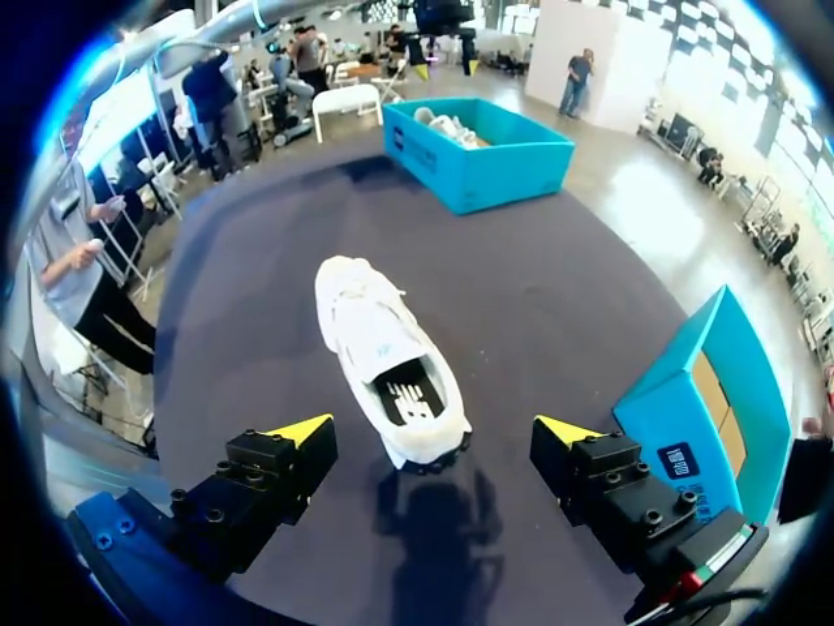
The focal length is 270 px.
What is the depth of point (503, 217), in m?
0.494
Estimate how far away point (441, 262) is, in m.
0.422
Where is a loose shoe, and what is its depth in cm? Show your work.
Location: (386, 352)
Edge pixels: (348, 384), (429, 337)
Span in the image = √((429 - 348)² + (384 - 337)²) = 94 px
True span ≈ 8.7 cm
Depth = focal length · true span / span in the image = 270 · 8.7 / 94 = 25.0 cm
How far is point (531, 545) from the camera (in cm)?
21.8
